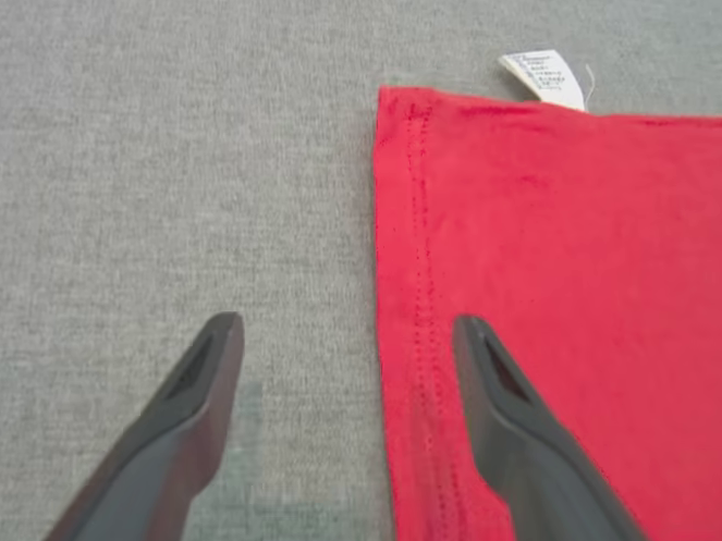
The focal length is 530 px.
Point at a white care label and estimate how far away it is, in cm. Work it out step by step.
Pixel: (537, 65)
Opposite edges: (522, 52), (585, 108)
Size in pixels = √((585 - 522)² + (108 - 52)²) = 84 px
Physical size ≈ 3.3 cm
Depth = focal length · physical size / size in pixels = 530 · 3.3 / 84 = 20.8 cm
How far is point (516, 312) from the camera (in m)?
0.162
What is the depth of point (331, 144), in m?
0.178
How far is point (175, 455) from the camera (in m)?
0.074
